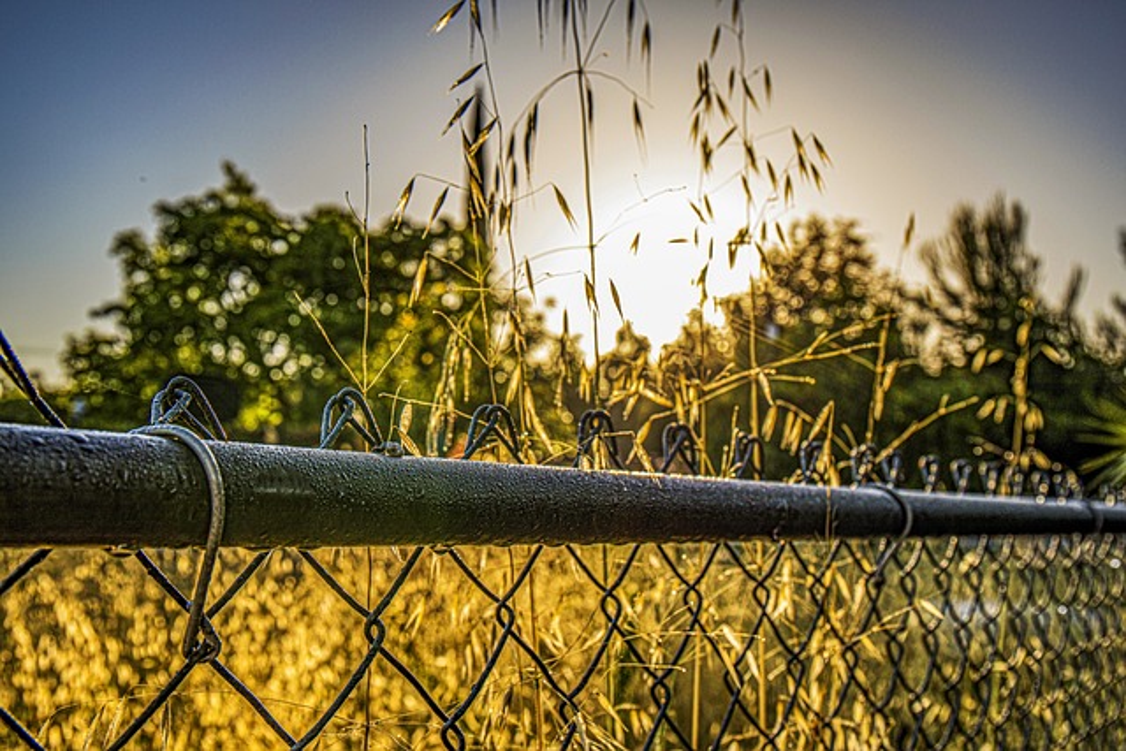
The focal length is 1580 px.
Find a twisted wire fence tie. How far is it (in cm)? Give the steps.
Position in the image: (212, 544)
Edge pixels: (194, 433), (208, 660)
Span in the image = sqrt((208 - 194)^2 + (660 - 433)^2) = 227 px
True span ≈ 7.5 cm
Depth = focal length * true span / span in the image = 1580 * 7.5 / 227 = 52.2 cm
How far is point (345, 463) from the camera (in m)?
0.534
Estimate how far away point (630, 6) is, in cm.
64.8
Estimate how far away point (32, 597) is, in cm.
60.7
